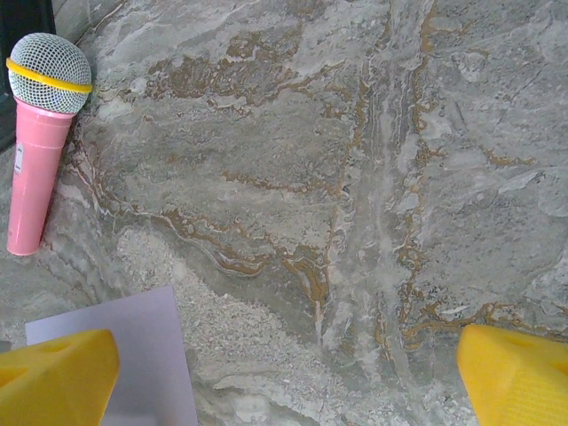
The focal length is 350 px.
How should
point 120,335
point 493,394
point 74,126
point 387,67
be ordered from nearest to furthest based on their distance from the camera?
point 493,394 < point 387,67 < point 120,335 < point 74,126

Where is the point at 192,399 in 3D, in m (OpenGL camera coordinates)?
(-0.059, -0.117, -0.216)

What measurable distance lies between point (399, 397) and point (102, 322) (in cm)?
21.7

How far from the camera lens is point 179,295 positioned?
223mm

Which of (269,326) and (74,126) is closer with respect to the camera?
(269,326)

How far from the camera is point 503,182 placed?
0.456 ft

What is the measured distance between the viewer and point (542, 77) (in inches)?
5.25

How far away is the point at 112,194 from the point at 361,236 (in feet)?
0.628

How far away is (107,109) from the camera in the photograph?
0.263 m

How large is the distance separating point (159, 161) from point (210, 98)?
0.057m

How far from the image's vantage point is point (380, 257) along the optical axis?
0.162m

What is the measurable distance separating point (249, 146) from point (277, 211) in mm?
42

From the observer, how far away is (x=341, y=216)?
172 millimetres

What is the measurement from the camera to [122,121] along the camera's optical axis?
25.4 cm

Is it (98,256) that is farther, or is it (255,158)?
(98,256)

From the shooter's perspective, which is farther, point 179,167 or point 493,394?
point 179,167

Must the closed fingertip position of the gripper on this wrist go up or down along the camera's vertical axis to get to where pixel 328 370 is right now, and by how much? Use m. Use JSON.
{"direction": "down", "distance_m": 0.043}

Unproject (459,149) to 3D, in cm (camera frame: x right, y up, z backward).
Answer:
(7.4, 2.7, -14.7)

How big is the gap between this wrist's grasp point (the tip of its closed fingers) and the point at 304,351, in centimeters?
9.4

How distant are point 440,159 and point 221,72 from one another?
0.137 meters

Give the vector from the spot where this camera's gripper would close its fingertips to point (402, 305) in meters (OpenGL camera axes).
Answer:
(0.052, -0.007, -0.064)

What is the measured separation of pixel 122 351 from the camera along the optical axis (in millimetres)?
250

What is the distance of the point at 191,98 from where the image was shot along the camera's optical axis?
0.727 ft

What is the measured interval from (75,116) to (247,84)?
0.171 m

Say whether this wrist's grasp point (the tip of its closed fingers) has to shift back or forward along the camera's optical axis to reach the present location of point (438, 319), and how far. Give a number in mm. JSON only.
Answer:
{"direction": "forward", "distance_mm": 56}

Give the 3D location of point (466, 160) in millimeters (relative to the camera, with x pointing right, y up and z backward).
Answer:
(77, 23, -146)

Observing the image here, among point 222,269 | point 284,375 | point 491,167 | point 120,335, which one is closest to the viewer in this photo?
point 491,167
